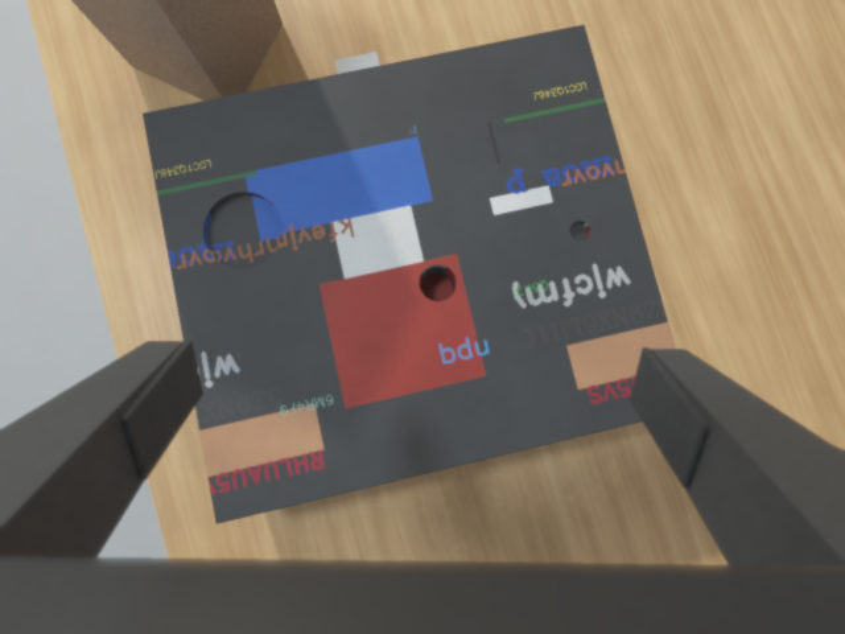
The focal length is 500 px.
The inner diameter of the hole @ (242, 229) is 3.6 cm.
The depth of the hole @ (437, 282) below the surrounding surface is 2.1 cm.
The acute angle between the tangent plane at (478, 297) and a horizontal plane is 0 degrees.
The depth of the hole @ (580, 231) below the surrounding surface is 0.4 cm.
